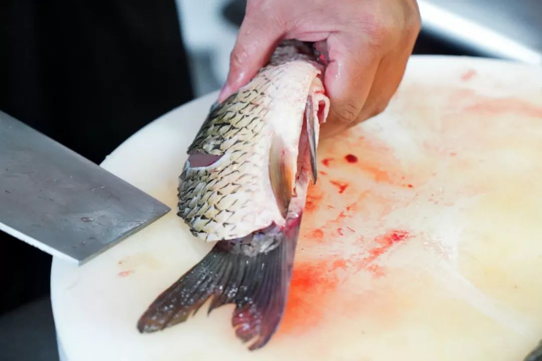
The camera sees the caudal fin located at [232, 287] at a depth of 38.6 cm.
